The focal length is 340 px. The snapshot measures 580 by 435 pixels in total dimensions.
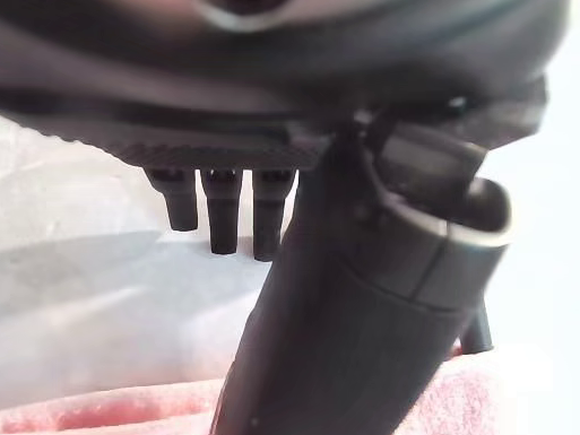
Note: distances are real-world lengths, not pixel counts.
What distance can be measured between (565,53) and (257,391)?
30.8 centimetres

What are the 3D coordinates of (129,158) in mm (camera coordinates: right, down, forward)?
(-36, -13, 76)

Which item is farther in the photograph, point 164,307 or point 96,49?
point 164,307

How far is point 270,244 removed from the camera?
17.2 cm

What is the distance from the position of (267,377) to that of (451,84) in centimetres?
6.3

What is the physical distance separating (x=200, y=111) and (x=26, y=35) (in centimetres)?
2.7

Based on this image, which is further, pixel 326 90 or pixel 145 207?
pixel 145 207

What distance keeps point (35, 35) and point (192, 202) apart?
119mm

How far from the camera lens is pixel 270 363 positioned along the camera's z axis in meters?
0.069

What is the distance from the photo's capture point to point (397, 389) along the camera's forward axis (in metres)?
0.064

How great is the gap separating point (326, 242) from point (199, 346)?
0.482 feet

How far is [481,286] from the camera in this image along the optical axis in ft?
0.196

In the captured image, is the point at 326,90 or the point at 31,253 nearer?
the point at 326,90

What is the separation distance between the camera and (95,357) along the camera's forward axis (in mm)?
168

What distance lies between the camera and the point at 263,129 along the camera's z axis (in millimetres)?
60

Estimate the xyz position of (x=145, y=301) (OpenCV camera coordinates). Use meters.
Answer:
(-0.081, 0.047, 0.183)

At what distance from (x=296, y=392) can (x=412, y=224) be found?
0.130 feet

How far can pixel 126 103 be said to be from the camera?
0.056 m

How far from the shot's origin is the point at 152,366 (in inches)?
6.74

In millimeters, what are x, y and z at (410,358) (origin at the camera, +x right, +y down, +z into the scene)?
(22, 26, 61)

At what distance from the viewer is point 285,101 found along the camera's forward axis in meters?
0.056
